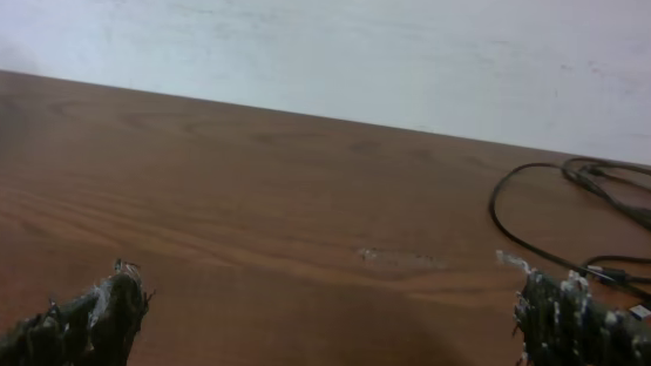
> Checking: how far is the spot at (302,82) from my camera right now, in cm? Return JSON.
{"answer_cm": 59.8}
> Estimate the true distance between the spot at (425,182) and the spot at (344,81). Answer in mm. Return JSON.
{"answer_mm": 213}
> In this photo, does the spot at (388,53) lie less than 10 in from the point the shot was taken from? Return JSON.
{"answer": false}
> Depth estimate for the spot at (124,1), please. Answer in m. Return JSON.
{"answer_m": 0.560}
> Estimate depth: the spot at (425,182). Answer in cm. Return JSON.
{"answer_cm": 48.4}
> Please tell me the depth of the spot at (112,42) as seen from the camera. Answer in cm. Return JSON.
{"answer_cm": 59.5}
